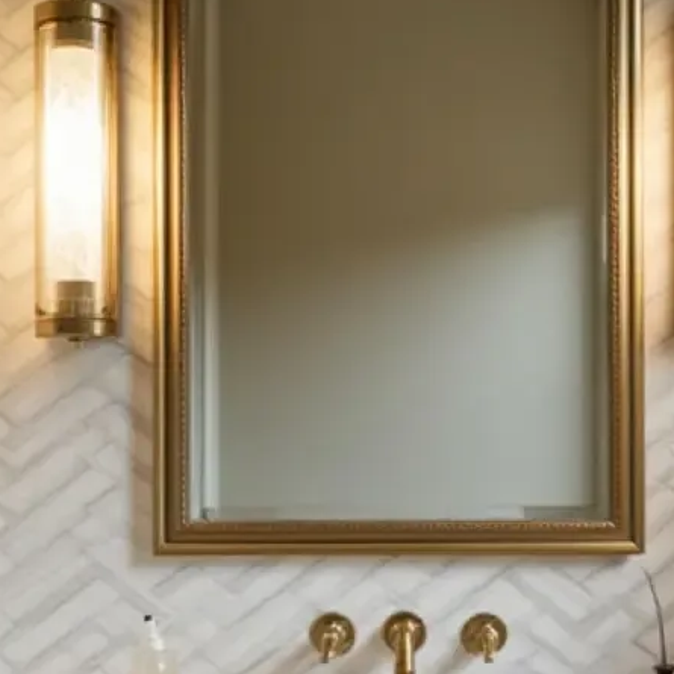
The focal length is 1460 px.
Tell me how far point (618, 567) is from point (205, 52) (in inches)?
37.5

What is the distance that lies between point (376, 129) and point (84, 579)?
2.54ft

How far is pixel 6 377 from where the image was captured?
2.15 meters

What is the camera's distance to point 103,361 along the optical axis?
2.14m

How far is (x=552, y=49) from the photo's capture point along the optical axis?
2.09 metres

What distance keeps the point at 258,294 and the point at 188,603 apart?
0.46 metres

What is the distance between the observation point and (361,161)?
6.90ft

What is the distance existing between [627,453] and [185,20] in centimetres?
89

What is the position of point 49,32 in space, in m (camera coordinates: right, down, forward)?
(-0.40, -0.43, 2.10)

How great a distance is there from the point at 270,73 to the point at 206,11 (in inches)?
5.1

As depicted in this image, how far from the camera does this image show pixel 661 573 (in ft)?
6.79

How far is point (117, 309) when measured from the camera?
83.7 inches

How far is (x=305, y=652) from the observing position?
2.10m

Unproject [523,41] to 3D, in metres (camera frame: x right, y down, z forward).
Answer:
(0.27, -0.42, 2.10)

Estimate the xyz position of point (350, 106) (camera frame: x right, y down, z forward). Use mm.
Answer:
(21, -329, 2108)

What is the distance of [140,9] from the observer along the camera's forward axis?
217 centimetres

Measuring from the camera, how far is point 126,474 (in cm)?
213

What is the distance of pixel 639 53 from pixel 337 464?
0.73 meters
